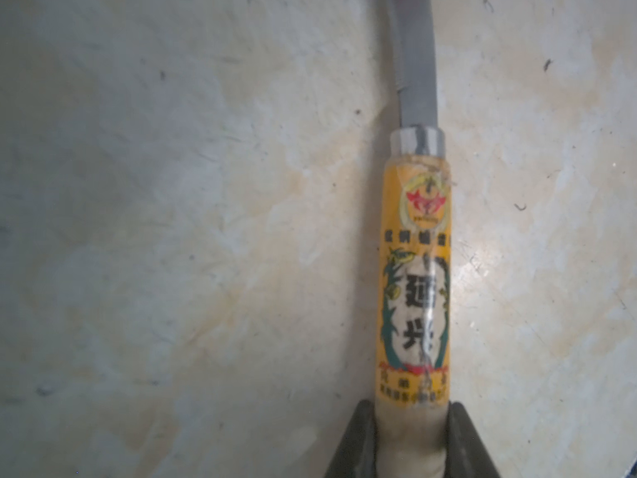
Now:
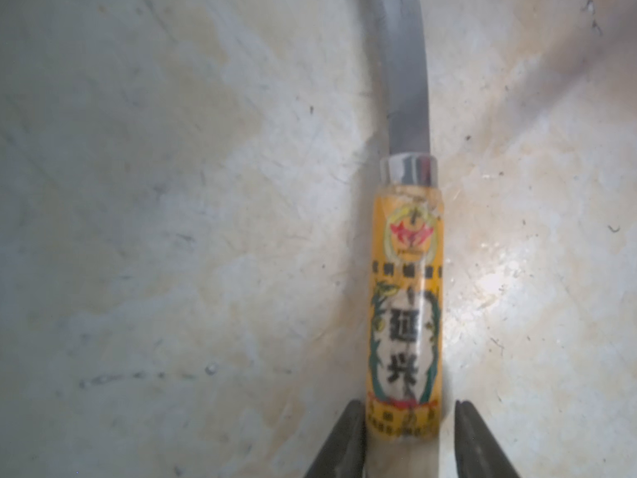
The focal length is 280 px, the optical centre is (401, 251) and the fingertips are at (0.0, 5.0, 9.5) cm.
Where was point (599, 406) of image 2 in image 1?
[520, 386]
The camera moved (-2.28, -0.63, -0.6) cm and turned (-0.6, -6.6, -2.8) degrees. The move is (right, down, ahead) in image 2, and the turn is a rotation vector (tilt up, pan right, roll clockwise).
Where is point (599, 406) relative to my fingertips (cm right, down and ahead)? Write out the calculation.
Same point in image 1: (520, 386)
Lens distortion: small
Corrected for the turn = (520, 386) rotated by (0.6, 6.6, 2.8) degrees = (552, 397)
Disparity in x = 552 - 599 = -47 px
Pixels from centre = 552 - 401 = 151 px
Depth = (focal length * move right - pixels from centre * move ahead) / disparity = (280 * (-2.28) - 151 * (-0.6)) / (-47) = (-638.4 - (-90.6)) / (-47) = -547.8 / (-47) = 11.7 cm
Right of the camera ~ 8.3 cm
Down from the camera ~ 6.1 cm
Offset = (right, down, depth) - fingertips = (8.3, 6.1, 11.7) - (0.0, 5.0, 9.5) = (8.3, 1.1, 2.2) cm
Between the fingers? no
